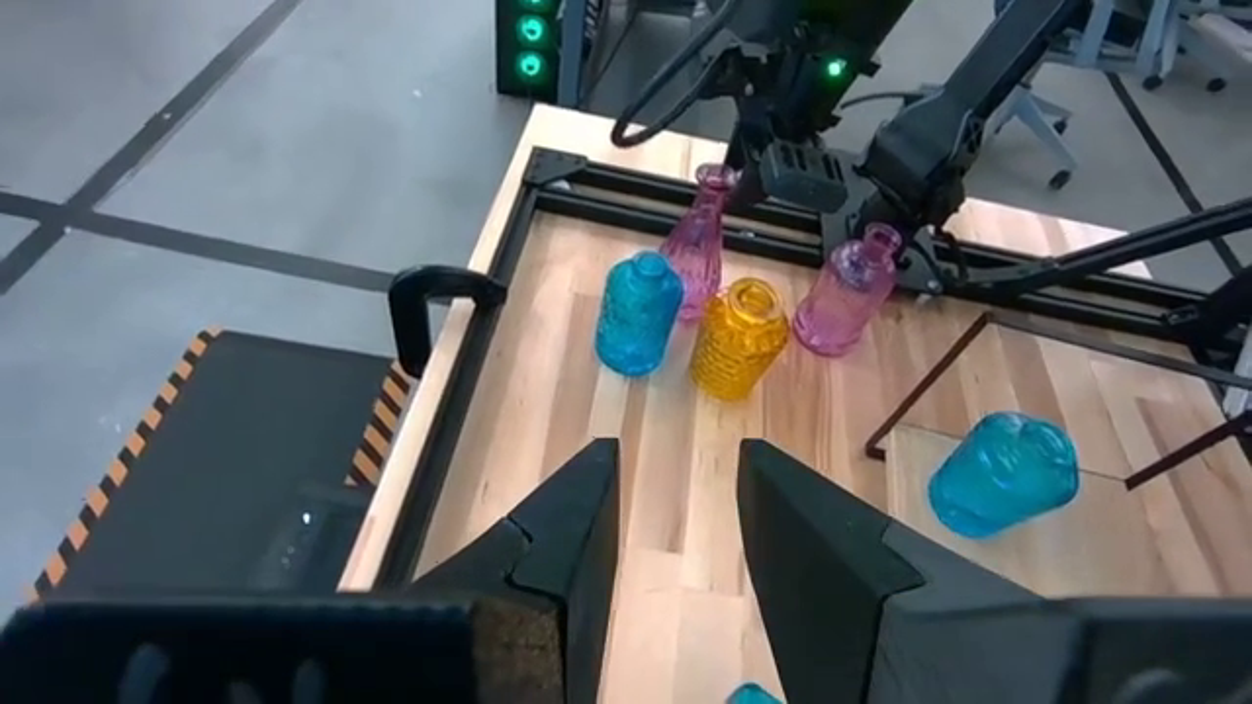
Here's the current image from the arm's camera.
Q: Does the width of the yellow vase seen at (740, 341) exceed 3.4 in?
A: no
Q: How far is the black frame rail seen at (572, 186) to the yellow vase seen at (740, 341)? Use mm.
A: That's roughly 301 mm.
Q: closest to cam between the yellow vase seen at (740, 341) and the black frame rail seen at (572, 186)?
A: The yellow vase.
